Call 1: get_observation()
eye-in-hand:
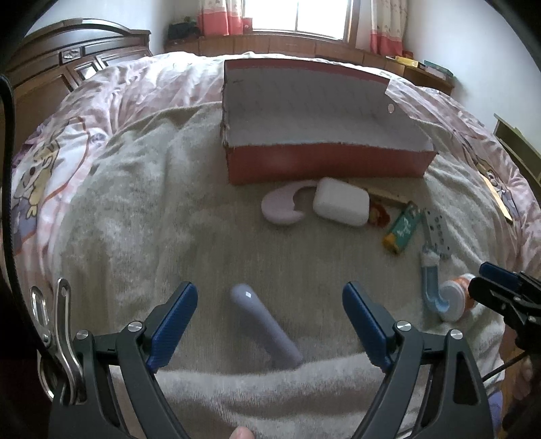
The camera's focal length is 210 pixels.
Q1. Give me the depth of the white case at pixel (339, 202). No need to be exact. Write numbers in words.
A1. seven inches

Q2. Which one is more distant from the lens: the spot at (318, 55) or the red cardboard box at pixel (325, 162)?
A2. the spot at (318, 55)

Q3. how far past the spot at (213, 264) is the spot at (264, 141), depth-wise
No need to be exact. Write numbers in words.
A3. three inches

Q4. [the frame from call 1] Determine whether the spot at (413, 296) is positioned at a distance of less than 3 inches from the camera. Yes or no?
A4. no

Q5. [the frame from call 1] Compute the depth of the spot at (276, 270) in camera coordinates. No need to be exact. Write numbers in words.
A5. six inches

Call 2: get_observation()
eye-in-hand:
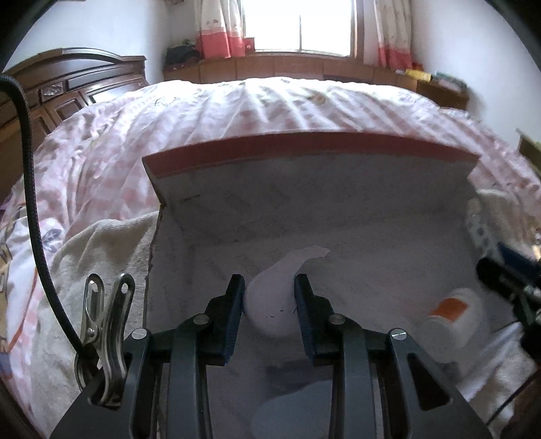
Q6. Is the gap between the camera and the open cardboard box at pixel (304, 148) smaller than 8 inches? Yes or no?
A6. yes

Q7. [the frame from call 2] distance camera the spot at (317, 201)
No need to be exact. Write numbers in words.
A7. six inches

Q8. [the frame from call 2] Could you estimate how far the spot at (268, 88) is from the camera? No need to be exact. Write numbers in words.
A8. fifteen inches

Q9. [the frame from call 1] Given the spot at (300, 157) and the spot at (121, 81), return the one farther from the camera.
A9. the spot at (121, 81)

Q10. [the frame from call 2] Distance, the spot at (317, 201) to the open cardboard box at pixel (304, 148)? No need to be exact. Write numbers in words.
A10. two inches

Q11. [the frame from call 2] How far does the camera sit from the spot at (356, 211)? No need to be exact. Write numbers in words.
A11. seven inches

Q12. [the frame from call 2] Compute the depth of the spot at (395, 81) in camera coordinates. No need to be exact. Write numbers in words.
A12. sixty-five inches

